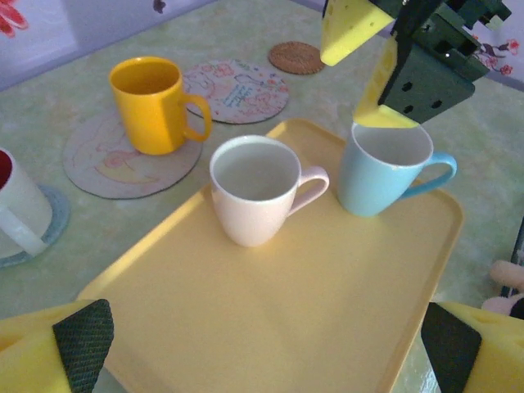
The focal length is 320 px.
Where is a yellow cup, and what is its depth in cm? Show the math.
Position in the image: (151, 100)
Edge pixels: (146, 56), (177, 148)
Apparent span = sqrt((177 - 146)^2 + (148 - 56)^2) = 97 px
Physical span: about 11.5 cm
Depth = focal length * physical span / apparent span = 320 * 11.5 / 97 = 37.9 cm
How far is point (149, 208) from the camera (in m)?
0.377
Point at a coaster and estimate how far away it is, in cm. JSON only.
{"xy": [104, 165], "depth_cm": 40.9}
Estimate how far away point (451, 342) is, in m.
0.084
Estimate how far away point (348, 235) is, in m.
0.370
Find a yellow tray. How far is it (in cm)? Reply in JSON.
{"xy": [315, 310], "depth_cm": 31.4}
